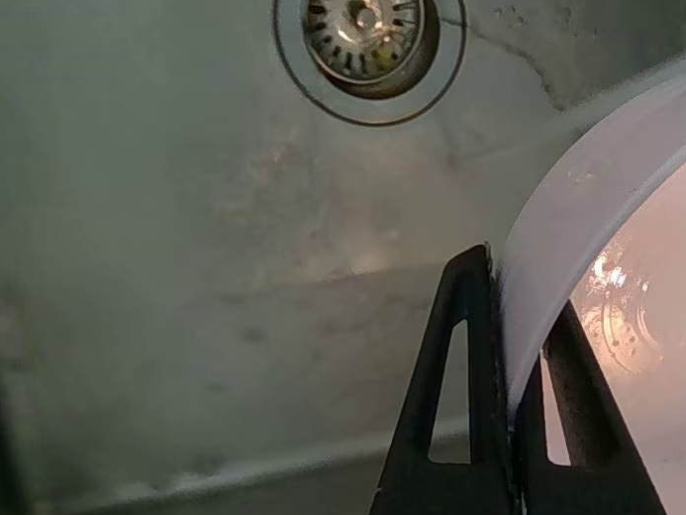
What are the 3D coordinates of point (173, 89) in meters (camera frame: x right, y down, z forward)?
(-0.096, -0.096, 0.393)

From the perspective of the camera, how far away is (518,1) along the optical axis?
422mm

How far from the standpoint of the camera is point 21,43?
374 millimetres

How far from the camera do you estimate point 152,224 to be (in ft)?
1.321

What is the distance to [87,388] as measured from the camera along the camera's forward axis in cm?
41.1

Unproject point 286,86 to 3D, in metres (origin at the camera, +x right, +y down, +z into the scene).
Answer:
(-0.032, -0.103, 0.405)

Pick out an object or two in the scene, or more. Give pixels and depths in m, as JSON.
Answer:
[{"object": "drain", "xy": [364, 22], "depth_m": 0.407}]

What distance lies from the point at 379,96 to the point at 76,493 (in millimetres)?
314

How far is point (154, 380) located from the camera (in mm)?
416

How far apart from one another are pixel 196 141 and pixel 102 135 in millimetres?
51

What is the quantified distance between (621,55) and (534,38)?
69mm

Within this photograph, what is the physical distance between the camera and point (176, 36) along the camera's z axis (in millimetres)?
388

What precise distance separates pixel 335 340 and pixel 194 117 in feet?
0.534

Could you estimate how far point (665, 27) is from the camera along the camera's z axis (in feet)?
1.437

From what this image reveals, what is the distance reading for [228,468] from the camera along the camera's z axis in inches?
16.86
